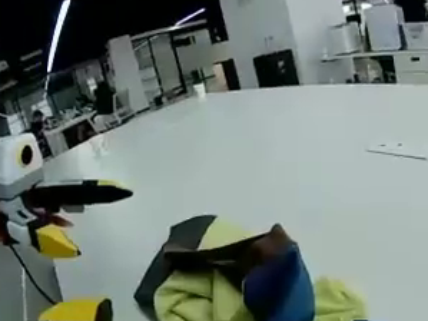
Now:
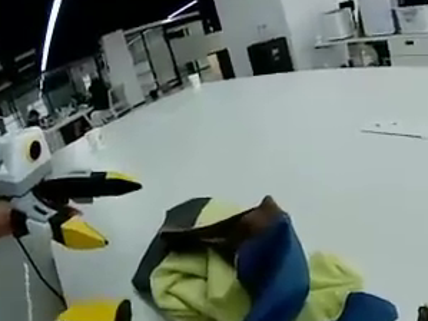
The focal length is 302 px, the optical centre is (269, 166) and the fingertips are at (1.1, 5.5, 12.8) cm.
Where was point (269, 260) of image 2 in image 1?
[278, 288]
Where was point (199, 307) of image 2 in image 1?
out of view
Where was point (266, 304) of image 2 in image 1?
out of view
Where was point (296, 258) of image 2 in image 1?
[303, 286]
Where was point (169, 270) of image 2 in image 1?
[173, 289]
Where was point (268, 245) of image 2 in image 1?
[277, 273]
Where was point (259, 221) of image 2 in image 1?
[269, 249]
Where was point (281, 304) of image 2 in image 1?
out of view
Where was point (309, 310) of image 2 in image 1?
out of view
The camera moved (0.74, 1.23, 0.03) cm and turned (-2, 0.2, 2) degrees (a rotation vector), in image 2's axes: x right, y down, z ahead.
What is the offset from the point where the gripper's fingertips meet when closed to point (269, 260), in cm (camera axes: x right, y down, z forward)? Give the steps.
Match in image 1: (278, 288)
Lens distortion: too large to triangulate
Estimated depth ~ 18.7 cm
Right of the camera ~ 0.0 cm
Down from the camera ~ 6.0 cm
From the fingertips = (right, down, depth) - fingertips = (0.0, 6.0, 18.7) - (1.1, 5.5, 12.8) = (-1.1, 0.5, 5.9) cm
Between the fingers? no
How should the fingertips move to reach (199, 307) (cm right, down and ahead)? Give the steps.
Match in image 1: out of view, so can't triangulate
Estimated depth ~ 23.1 cm
Right of the camera ~ -5.9 cm
Down from the camera ~ 11.9 cm
From the fingertips = (right, down, depth) - fingertips = (-5.9, 11.9, 23.1) - (1.1, 5.5, 12.8) = (-7.0, 6.4, 10.3) cm
Between the fingers? no
